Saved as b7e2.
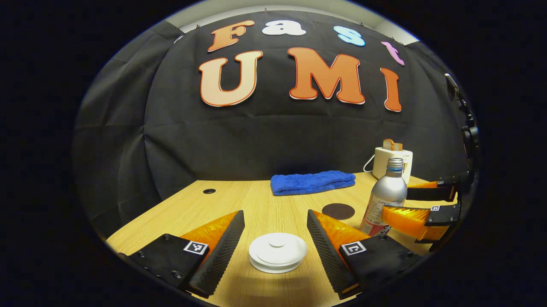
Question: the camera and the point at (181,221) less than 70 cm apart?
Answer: yes

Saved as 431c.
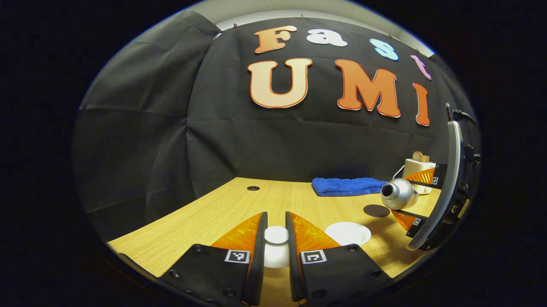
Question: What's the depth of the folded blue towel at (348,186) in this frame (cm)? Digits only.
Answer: 53.4

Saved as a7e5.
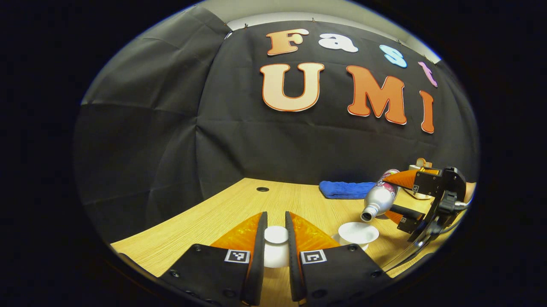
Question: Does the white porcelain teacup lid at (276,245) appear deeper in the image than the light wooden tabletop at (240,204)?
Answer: no

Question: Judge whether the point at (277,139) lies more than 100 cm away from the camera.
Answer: no

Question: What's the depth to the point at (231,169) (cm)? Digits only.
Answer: 71.2

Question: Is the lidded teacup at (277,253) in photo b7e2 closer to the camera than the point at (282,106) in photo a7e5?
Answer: yes

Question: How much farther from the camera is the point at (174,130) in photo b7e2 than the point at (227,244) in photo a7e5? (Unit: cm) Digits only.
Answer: 46.2

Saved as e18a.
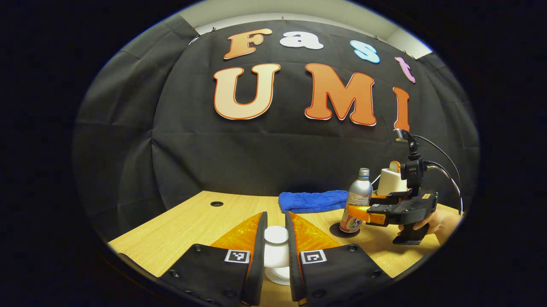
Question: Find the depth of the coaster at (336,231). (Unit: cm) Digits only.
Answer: 31.8

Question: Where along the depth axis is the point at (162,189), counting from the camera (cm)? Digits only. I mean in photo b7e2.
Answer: 55.2

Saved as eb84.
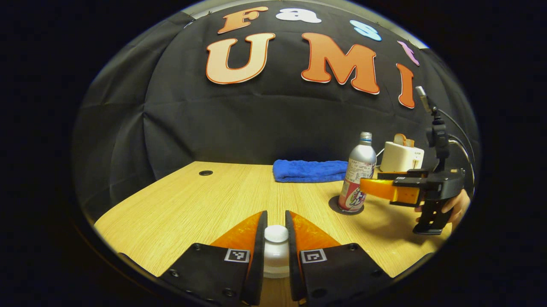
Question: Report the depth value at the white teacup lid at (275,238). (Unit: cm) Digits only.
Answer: 9.5

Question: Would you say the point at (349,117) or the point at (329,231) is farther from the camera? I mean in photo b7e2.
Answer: point at (349,117)

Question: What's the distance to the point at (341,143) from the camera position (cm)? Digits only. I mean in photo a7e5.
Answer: 58.5

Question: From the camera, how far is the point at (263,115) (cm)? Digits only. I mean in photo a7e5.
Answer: 64.1

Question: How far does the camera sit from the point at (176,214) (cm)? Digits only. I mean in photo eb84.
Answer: 22.3

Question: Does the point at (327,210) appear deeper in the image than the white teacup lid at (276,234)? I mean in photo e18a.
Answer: yes

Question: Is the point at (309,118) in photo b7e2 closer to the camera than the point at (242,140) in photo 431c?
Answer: yes

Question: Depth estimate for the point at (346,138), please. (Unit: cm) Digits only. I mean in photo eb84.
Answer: 53.8

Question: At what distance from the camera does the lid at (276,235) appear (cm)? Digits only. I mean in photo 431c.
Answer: 9.7

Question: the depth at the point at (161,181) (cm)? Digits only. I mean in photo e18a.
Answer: 52.6

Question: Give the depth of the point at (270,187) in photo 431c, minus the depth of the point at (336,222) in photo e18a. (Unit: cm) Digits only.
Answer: 23.3

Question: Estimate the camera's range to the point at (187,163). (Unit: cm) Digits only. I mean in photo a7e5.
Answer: 59.2

